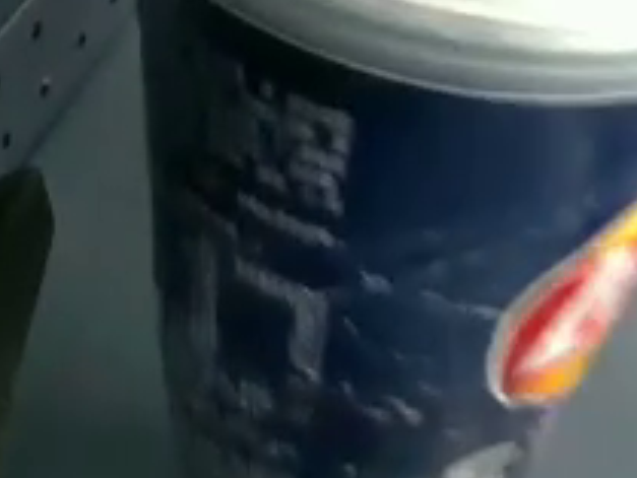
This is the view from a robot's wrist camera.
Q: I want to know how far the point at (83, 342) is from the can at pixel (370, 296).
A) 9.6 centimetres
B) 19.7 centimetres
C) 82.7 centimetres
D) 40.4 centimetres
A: B) 19.7 centimetres
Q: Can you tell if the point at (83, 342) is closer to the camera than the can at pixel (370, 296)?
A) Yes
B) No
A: B) No
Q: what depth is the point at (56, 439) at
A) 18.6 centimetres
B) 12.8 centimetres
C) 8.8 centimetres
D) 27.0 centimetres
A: D) 27.0 centimetres
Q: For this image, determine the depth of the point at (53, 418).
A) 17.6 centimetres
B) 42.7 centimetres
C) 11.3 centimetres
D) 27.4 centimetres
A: D) 27.4 centimetres
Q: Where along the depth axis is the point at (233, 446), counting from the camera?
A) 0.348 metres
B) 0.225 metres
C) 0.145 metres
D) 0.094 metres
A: C) 0.145 metres
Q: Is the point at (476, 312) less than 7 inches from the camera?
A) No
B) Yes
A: B) Yes
